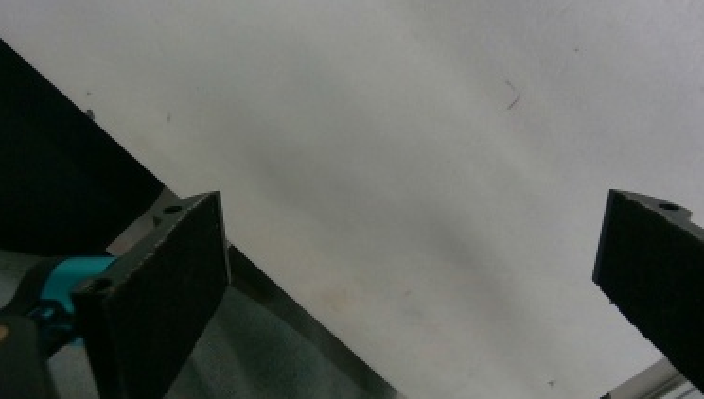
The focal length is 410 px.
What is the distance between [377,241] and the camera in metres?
0.14

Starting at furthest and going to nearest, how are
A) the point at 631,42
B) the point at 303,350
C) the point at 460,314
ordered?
1. the point at 303,350
2. the point at 460,314
3. the point at 631,42

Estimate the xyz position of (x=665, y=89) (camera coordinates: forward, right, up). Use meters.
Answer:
(0.119, 0.094, 0.033)

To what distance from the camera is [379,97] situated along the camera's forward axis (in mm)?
126

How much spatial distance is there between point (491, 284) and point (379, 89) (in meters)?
0.07

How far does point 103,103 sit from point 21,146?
133 mm

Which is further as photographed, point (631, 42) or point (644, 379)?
point (644, 379)

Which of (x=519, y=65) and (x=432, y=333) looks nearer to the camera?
(x=519, y=65)

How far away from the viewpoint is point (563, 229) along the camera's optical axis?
13.2 cm

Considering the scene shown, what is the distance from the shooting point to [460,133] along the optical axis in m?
0.13

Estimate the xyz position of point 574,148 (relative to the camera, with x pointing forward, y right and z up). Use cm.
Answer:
(12.5, 7.0, 1.6)

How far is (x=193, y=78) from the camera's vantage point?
0.425 ft

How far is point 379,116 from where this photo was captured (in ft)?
0.42

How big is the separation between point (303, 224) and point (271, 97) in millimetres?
42

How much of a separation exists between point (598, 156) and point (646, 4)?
0.04 metres

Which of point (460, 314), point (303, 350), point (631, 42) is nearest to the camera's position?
point (631, 42)

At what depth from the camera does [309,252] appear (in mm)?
141

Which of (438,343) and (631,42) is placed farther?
(438,343)

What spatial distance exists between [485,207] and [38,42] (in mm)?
150

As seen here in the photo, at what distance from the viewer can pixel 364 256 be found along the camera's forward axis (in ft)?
0.46

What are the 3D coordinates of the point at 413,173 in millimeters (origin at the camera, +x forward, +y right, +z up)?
(131, 20, 9)

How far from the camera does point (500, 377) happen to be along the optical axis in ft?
0.49

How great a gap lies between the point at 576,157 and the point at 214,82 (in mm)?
116
